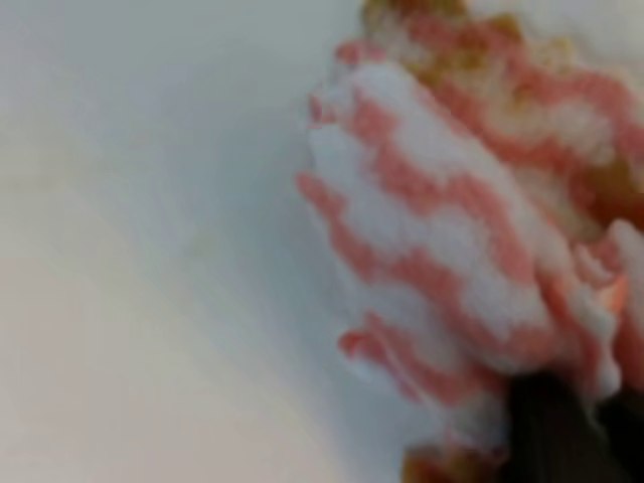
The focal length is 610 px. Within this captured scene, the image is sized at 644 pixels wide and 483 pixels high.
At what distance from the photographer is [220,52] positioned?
12.9 cm

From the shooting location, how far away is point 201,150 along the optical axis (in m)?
0.13

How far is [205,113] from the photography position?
12.9cm

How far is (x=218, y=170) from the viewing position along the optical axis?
0.426ft

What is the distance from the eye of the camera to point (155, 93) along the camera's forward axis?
0.419ft

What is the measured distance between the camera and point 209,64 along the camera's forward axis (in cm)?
12.9
